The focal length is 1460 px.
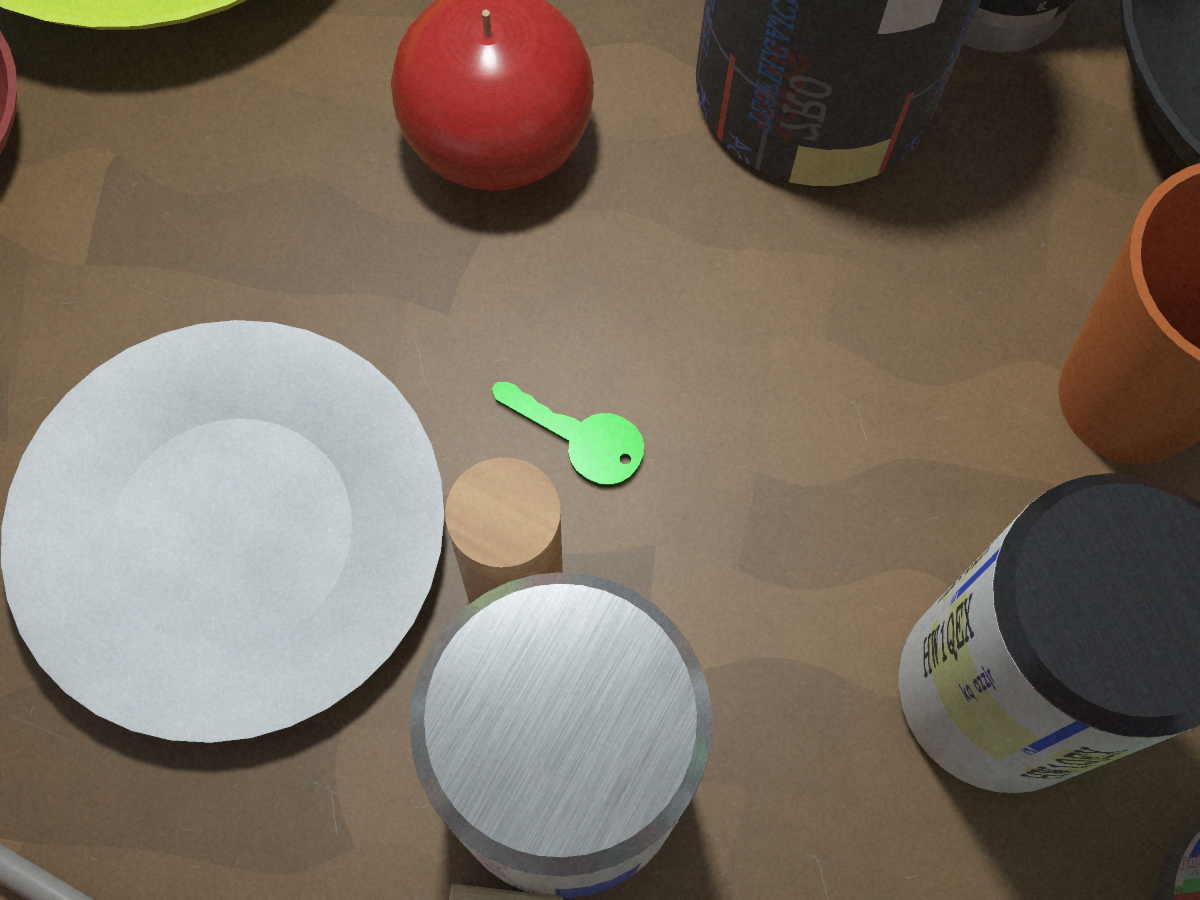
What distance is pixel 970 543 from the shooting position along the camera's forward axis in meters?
0.484

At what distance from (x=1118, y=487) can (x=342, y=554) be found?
0.795ft

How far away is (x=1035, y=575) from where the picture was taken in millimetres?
354

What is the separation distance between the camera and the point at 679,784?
34.8 cm

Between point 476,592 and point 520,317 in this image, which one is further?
point 520,317

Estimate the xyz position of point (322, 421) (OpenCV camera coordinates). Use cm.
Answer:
(-9.3, -1.0, 48.6)

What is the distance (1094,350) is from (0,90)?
38.6 cm

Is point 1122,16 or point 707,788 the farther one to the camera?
point 1122,16

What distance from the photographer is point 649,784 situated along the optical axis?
13.68 inches

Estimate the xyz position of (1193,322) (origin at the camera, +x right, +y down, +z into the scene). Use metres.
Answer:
(0.198, -0.043, 0.486)

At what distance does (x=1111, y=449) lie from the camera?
486 mm

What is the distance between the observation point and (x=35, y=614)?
457 mm

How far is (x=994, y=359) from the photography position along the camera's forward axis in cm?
50.6

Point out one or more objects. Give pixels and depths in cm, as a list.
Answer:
- can (561, 731): 35.1 cm

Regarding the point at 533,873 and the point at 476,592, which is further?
the point at 476,592

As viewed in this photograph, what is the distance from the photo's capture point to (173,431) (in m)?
0.488

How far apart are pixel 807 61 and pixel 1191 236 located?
0.428 feet

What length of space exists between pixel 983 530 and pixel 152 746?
0.911 ft
